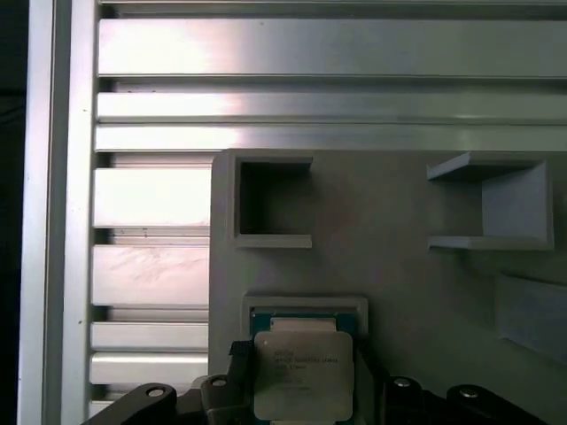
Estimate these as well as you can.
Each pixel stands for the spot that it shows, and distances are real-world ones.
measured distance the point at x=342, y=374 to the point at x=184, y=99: 6 in
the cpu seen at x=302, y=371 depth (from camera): 6 in
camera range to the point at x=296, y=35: 7 in
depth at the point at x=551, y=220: 5 in
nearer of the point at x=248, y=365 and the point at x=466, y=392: The point at x=466, y=392
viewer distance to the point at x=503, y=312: 7 in
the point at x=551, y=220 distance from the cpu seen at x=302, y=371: 5 in
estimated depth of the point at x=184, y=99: 7 in
